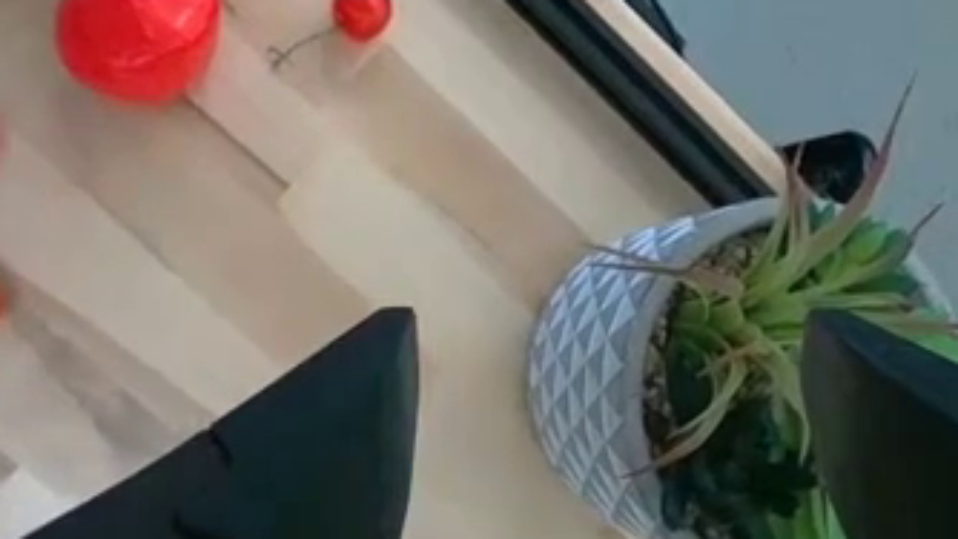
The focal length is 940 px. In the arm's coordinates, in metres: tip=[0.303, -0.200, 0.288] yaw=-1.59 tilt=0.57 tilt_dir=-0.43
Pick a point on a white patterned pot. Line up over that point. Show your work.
White patterned pot: pixel (592, 336)
Where the gripper would land: (394, 341)
Gap right in the image ≈ 0.060 m
Gap up in the image ≈ 0.002 m
Image right, in the arm's axes = (cos(yaw), sin(yaw)) = (cos(-1.59), sin(-1.59)) = (-0.019, -1.000)
Image up, in the arm's axes = (-sin(yaw), cos(yaw)) = (1.000, -0.019)
Move = gap right × image right + gap up × image up = 0.060 × (-0.019, -1.000) + 0.002 × (1.000, -0.019) = (0.001, -0.060) m
New position = tip + move = (0.303, -0.200) + (0.001, -0.060) = (0.304, -0.260) m
Distance to move = √(0.001² + (-0.060)²) = 0.060 m
Lined up before moving (within 0.02 m)? 0.060 ≥ 0.02, so no
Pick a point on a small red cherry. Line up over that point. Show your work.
Small red cherry: pixel (362, 4)
Where the gripper would land: (394, 341)
Gap right in the image ≈ -0.019 m
Gap up in the image ≈ 0.139 m
Image right, in the arm's axes = (cos(yaw), sin(yaw)) = (cos(-1.59), sin(-1.59)) = (-0.019, -1.000)
Image up, in the arm's axes = (-sin(yaw), cos(yaw)) = (1.000, -0.019)
Move = gap right × image right + gap up × image up = -0.019 × (-0.019, -1.000) + 0.139 × (1.000, -0.019) = (0.139, 0.016) m
New position = tip + move = (0.303, -0.200) + (0.139, 0.016) = (0.442, -0.184) m
Distance to move = √(0.139² + 0.016²) = 0.140 m
Lined up before moving (within 0.02 m)? 0.140 ≥ 0.02, so no
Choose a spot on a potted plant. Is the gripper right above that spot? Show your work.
Potted plant: pixel (661, 374)
Where the gripper would land: (394, 341)
Gap right in the image ≈ 0.071 m
Gap up in the image ≈ -0.010 m
Image right, in the arm's axes = (cos(yaw), sin(yaw)) = (cos(-1.59), sin(-1.59)) = (-0.019, -1.000)
Image up, in the arm's axes = (-sin(yaw), cos(yaw)) = (1.000, -0.019)
Move = gap right × image right + gap up × image up = 0.071 × (-0.019, -1.000) + (-0.010) × (1.000, -0.019) = (-0.011, -0.071) m
New position = tip + move = (0.303, -0.200) + (-0.011, -0.071) = (0.292, -0.271) m
Distance to move = √((-0.011)² + (-0.071)²) = 0.072 m
Lined up (within 0.02 m)? 0.072 ≥ 0.02, so no
